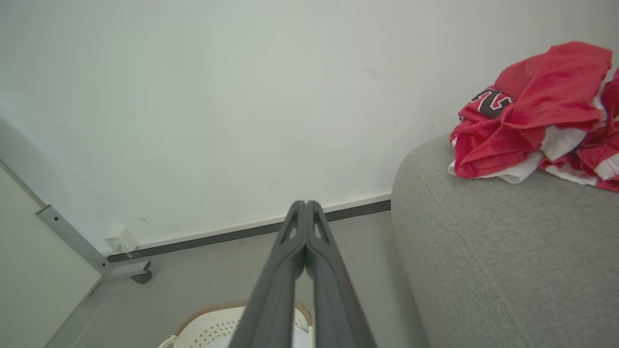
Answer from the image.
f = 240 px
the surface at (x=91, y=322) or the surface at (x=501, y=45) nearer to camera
The surface at (x=501, y=45)
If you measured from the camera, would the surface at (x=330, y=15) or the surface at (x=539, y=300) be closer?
The surface at (x=539, y=300)
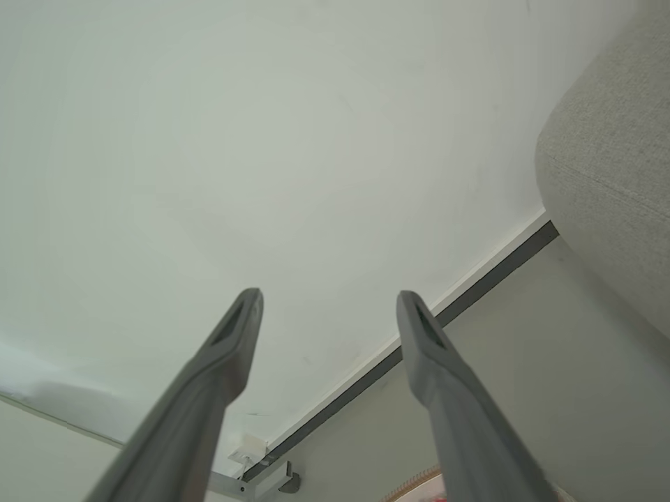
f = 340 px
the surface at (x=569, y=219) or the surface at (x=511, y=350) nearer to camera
The surface at (x=569, y=219)
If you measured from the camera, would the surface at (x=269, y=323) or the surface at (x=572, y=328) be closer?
The surface at (x=572, y=328)
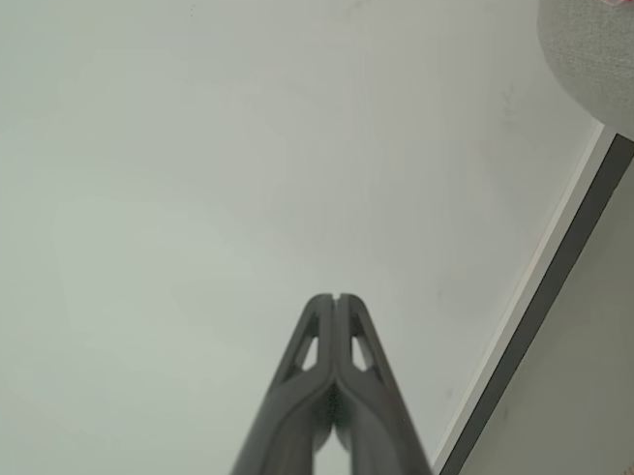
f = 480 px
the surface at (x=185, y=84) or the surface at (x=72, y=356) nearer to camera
The surface at (x=185, y=84)
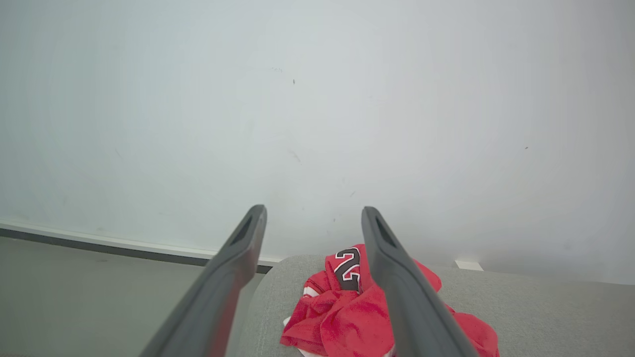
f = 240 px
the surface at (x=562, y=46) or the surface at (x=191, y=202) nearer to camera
The surface at (x=562, y=46)
